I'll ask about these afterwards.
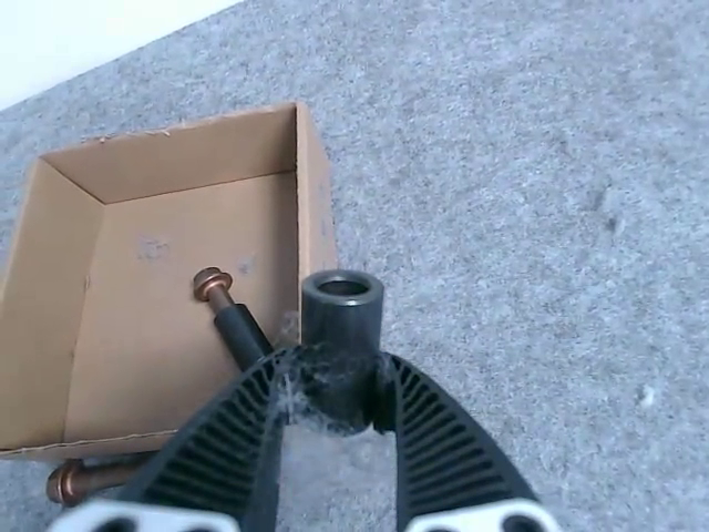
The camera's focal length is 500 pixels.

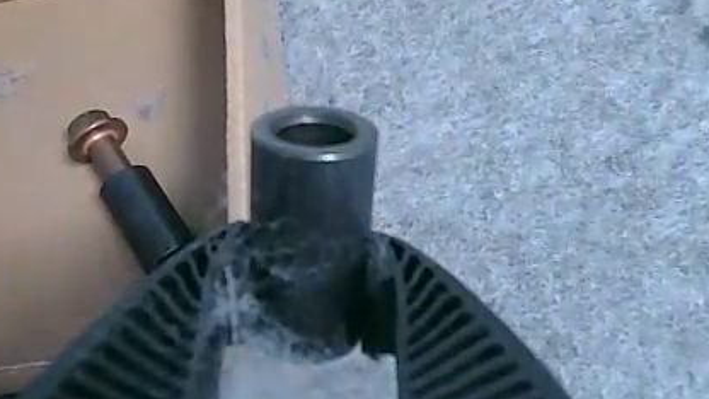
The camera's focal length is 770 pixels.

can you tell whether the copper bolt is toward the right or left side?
Left

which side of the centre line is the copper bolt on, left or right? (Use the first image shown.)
Left

